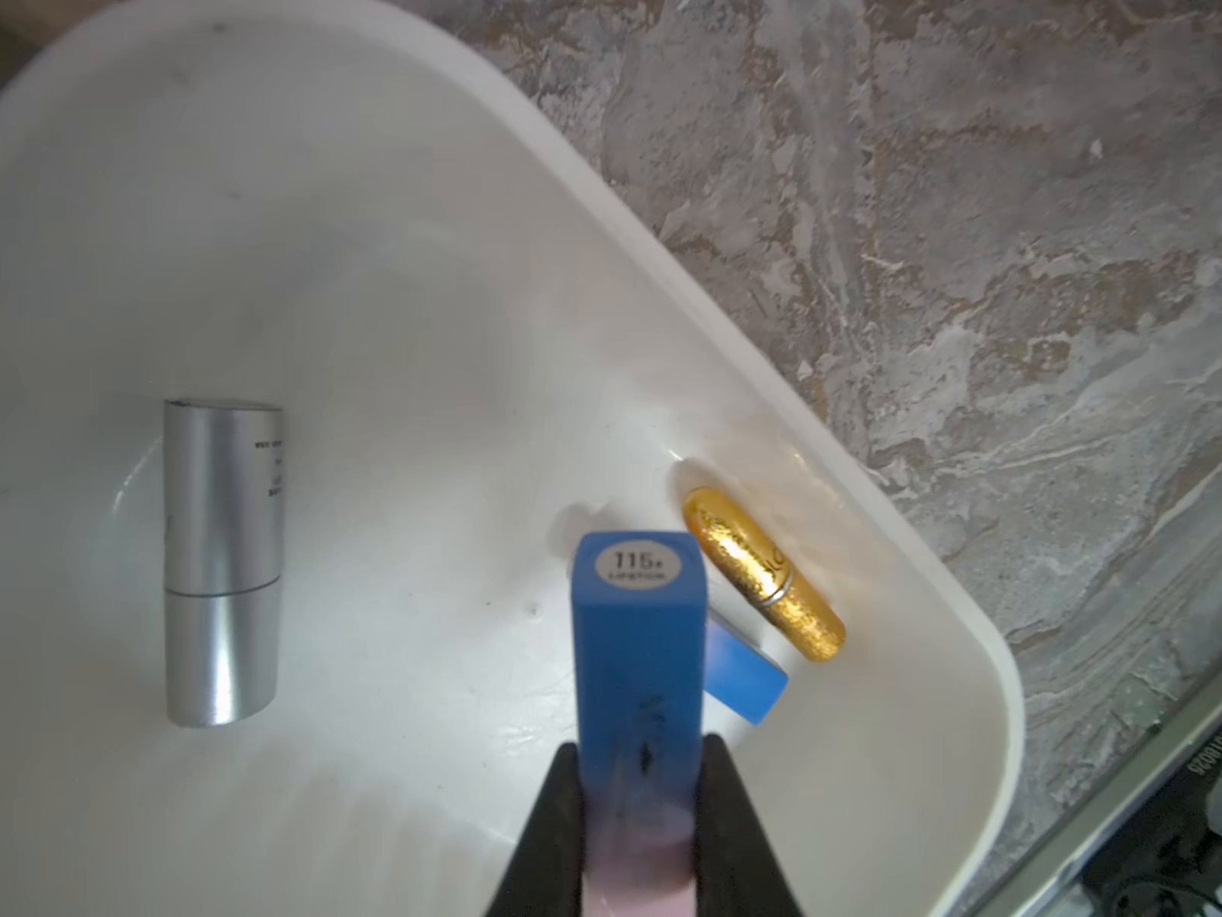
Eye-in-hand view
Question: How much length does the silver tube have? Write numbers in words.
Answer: eight centimetres

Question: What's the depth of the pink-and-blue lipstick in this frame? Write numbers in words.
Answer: seven centimetres

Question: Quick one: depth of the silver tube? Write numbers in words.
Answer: thirteen centimetres

